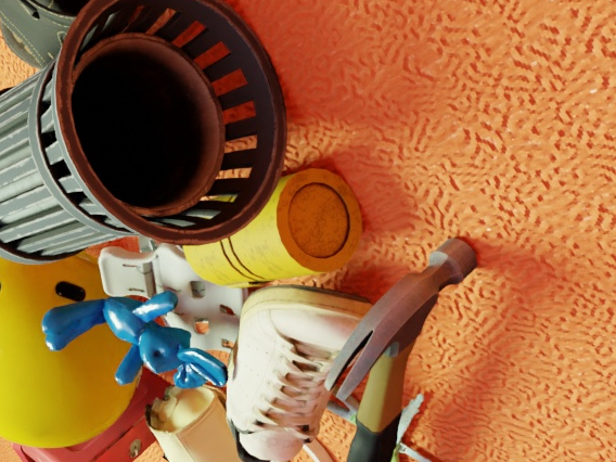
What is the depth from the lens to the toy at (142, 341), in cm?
86.0
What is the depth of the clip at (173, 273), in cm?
87.3
